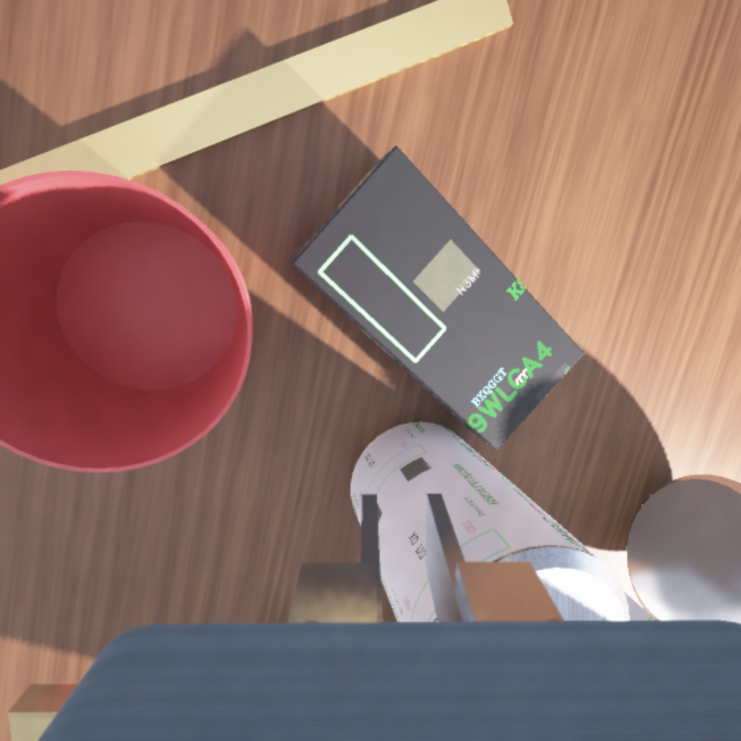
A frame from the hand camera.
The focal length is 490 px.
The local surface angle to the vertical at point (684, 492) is 0 deg.
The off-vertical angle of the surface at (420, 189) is 90 deg.
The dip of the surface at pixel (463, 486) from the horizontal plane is 90 deg.
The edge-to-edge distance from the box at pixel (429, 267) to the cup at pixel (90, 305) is 20 millimeters.
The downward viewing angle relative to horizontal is 73 deg.
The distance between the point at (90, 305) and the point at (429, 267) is 140 millimeters.
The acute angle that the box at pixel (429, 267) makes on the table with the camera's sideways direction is 43 deg.
